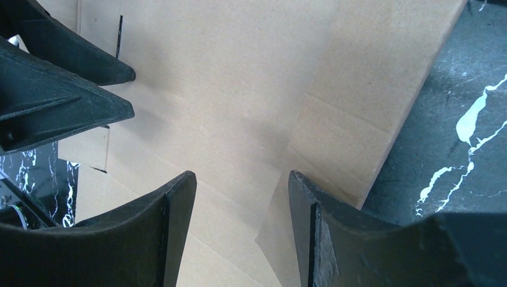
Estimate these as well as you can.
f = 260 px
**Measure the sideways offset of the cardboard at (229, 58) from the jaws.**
left: 0.4 inches

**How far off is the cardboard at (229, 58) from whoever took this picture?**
8.0 inches

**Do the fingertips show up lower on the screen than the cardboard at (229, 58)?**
yes

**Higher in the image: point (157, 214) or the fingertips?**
the fingertips

